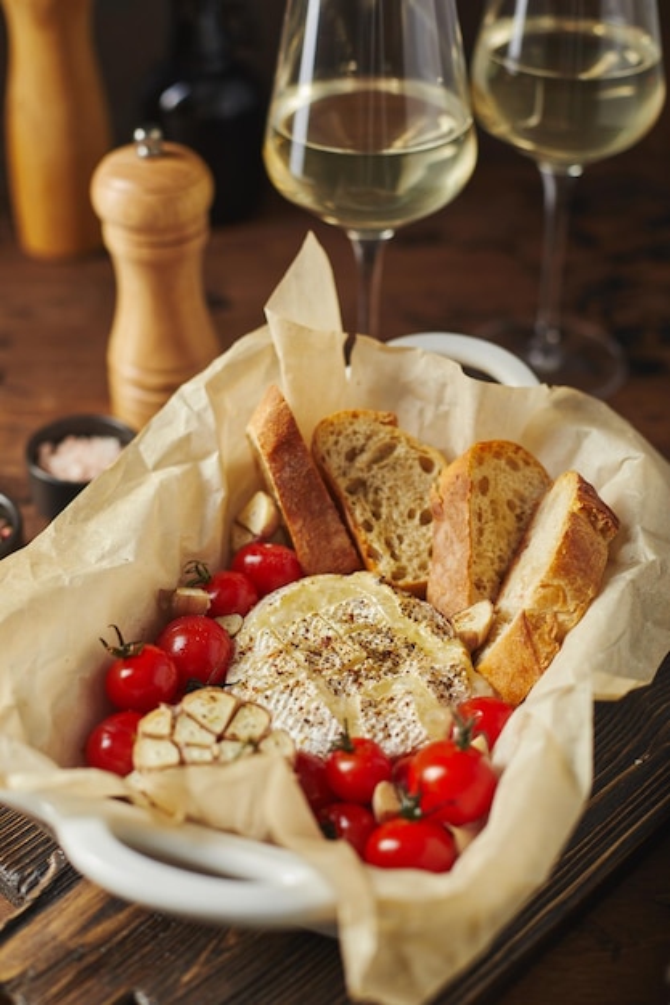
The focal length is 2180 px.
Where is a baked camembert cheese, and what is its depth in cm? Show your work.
Location: (352, 662)
Endpoints: (236, 646), (484, 684)
Size in the image = √((484 − 236)² + (684 − 646)²) = 251 px
Real size ≈ 10.5 cm
Depth = focal length × real size ÷ size in the image = 2180 × 10.5 ÷ 251 = 91.2 cm
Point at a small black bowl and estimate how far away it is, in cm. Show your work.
Location: (55, 434)
Endpoints: (32, 500), (100, 416)
Size in the image = √((100 − 32)² + (500 − 416)²) = 108 px
Real size ≈ 5.4 cm
Depth = focal length × real size ÷ size in the image = 2180 × 5.4 ÷ 108 = 109.0 cm
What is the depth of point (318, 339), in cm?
100.1
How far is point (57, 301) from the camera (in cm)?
130.1
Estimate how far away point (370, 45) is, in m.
1.04
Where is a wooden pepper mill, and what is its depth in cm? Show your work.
Location: (156, 270)
Endpoints: (150, 418), (153, 129)
Size in the image = √((153 − 150)² + (418 − 129)²) = 289 px
Real size ≈ 14.9 cm
Depth = focal length × real size ÷ size in the image = 2180 × 14.9 ÷ 289 = 112.4 cm
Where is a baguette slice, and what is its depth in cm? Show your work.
Location: (547, 585)
Endpoints: (500, 695), (592, 485)
Size in the image = √((592 − 500)² + (695 − 485)²) = 229 px
Real size ≈ 9.7 cm
Depth = focal length × real size ÷ size in the image = 2180 × 9.7 ÷ 229 = 92.3 cm
